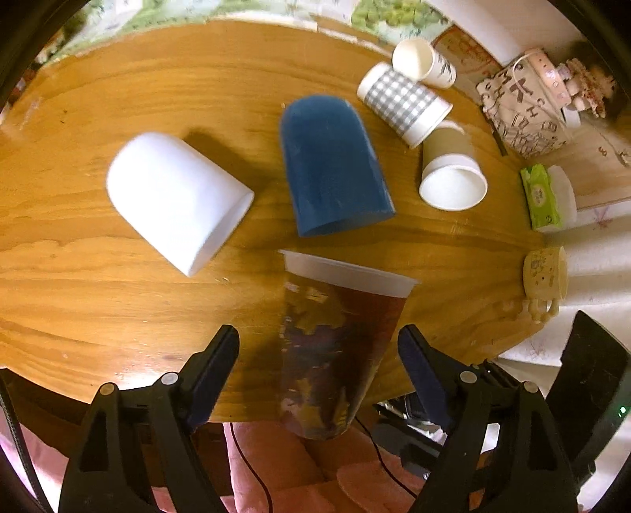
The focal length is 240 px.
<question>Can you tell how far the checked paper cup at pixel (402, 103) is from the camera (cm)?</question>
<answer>18.1 cm.</answer>
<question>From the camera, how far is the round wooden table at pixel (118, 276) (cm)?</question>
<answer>13.9 cm.</answer>
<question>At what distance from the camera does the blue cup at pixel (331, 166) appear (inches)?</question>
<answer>5.6 in.</answer>
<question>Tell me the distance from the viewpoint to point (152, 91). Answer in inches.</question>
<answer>5.9 in.</answer>
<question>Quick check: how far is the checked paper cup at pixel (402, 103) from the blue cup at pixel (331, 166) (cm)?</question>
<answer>12.2 cm.</answer>
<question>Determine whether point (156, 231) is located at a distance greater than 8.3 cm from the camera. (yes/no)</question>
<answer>Yes.</answer>
